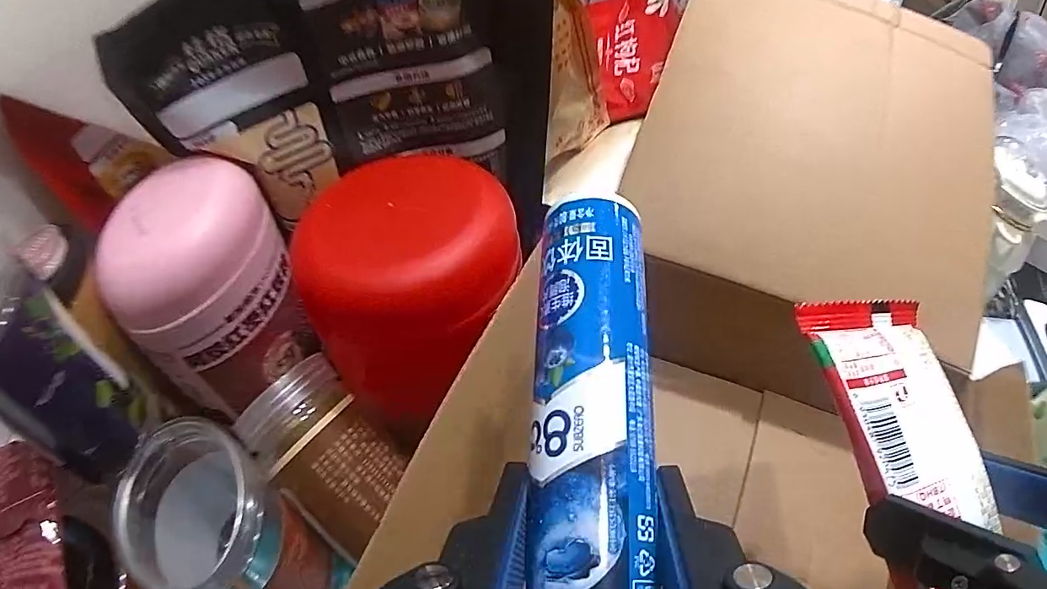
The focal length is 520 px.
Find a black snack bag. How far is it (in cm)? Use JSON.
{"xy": [336, 52], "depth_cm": 19.6}
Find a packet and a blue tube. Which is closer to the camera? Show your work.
Packet: at (893, 398), depth ≈ 14.1 cm
Blue tube: at (593, 449), depth ≈ 10.0 cm
Compare the depths: 10.0 < 14.1
Closer: blue tube
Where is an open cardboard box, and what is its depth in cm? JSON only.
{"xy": [808, 154], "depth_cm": 26.2}
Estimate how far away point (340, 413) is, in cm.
21.0
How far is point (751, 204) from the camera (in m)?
0.263
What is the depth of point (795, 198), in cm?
26.1
